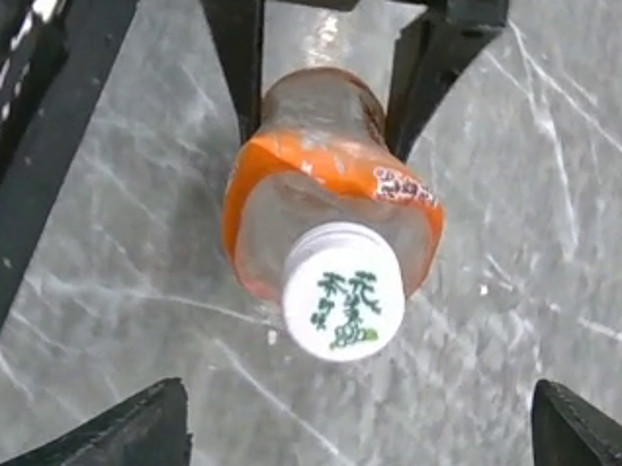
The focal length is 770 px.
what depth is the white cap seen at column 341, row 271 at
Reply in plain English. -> Looking through the camera, the white cap seen at column 341, row 271 is about 17.9 centimetres away.
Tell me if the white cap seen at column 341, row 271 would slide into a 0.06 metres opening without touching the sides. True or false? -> true
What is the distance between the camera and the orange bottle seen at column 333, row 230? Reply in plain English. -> Relative to the camera, the orange bottle seen at column 333, row 230 sits at a depth of 18.9 centimetres.
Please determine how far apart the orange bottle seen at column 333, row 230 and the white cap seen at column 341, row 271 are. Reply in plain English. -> The orange bottle seen at column 333, row 230 and the white cap seen at column 341, row 271 sit about 1.5 centimetres from each other.
